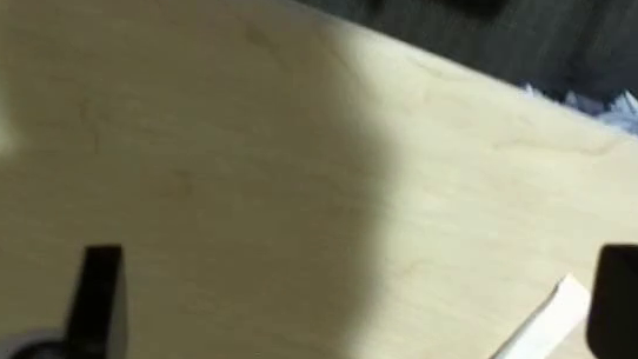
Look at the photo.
- Camera distance of the spot at pixel [412, 296]? [m] No need to be exact.
- Somewhere near 0.43 m.
- Depth of the spot at pixel [329, 287] from the viewer? [m] No need to be exact.
- Roughly 0.42 m from the viewpoint.
- Tell me the distance from the camera to the spot at pixel [578, 277]. [m] No need to be exact.
- It's roughly 0.45 m from the lens.
- Estimate how far from the lens the spot at pixel [367, 285] is. [m] No need to be exact.
- Depth: 0.42 m.
- Check whether the distance from the camera to the spot at pixel [570, 102] is below 0.52 m. Return a boolean.
- False
